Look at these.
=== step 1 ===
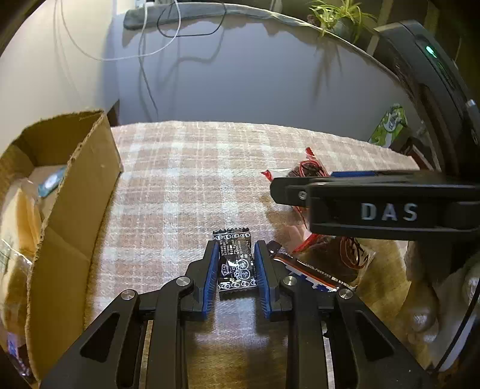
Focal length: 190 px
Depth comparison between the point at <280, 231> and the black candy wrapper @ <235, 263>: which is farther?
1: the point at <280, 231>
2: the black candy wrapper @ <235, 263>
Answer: 1: the point at <280, 231>
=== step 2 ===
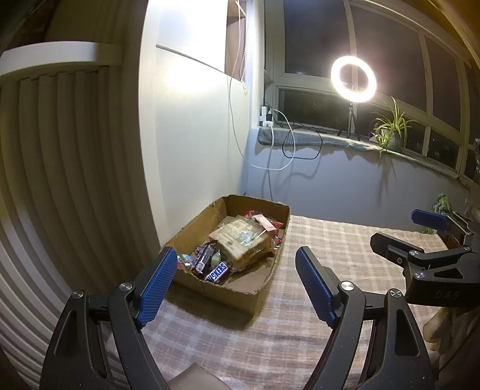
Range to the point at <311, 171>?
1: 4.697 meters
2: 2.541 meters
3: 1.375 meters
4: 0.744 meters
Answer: 4: 0.744 meters
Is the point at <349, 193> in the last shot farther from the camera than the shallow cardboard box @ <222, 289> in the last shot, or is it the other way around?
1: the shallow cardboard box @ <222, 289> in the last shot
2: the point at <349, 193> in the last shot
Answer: 2: the point at <349, 193> in the last shot
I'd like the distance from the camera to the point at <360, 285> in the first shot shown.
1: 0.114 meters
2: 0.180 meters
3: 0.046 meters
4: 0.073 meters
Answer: 1: 0.114 meters
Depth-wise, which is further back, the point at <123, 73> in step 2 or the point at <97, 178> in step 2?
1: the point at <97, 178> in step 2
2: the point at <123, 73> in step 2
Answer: 1: the point at <97, 178> in step 2
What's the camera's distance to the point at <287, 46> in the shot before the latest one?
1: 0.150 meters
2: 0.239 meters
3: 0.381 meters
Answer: 3: 0.381 meters
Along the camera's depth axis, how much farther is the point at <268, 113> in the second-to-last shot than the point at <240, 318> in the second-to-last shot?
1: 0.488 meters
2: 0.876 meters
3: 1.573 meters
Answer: 1: 0.488 meters
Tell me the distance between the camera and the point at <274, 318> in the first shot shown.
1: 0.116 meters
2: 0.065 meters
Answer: 2: 0.065 meters
